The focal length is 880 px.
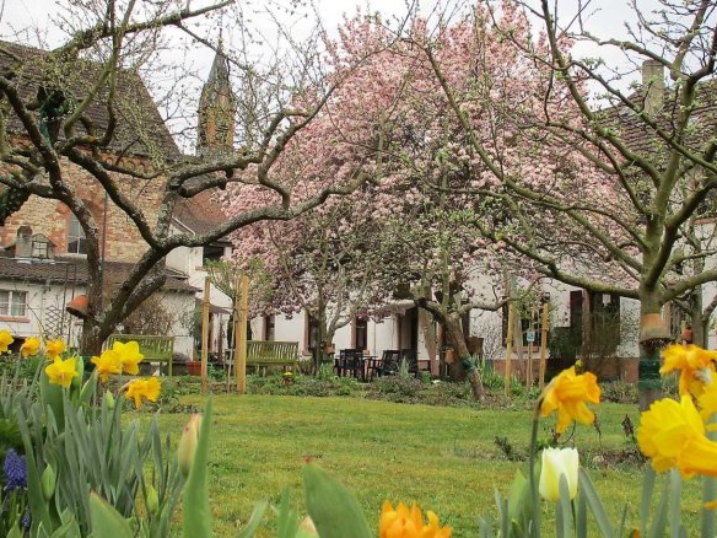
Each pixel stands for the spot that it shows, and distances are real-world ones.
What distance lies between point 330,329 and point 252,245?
4685 mm

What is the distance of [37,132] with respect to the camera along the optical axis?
7.57 meters

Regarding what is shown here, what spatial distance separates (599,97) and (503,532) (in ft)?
15.9

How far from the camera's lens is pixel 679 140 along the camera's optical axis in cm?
540

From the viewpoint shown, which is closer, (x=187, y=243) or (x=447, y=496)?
(x=447, y=496)

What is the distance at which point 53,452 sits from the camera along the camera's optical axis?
231cm

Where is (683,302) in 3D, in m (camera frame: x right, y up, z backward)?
(5.42, -0.56, -14.73)

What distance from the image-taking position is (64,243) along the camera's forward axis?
94.5 feet

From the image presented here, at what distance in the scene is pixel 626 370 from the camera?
22.0 metres

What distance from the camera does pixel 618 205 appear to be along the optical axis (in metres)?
9.26

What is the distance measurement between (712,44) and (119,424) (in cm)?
422

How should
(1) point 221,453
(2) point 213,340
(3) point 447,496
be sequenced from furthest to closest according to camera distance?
(2) point 213,340 > (1) point 221,453 > (3) point 447,496

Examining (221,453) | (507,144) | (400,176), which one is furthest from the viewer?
(400,176)

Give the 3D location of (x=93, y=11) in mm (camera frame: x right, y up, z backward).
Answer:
(-2670, 2595, -8853)

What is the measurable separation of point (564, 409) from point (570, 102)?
16.8 m

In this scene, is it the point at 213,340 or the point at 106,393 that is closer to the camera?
the point at 106,393

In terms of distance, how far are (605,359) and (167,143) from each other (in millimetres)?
13851

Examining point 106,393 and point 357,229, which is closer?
point 106,393

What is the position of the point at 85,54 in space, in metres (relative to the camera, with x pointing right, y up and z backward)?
(-3.09, 2.43, -9.94)

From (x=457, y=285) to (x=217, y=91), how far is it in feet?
42.3

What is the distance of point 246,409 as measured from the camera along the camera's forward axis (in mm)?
10747

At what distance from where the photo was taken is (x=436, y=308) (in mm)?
14011

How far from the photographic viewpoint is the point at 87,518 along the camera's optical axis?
2.20 m
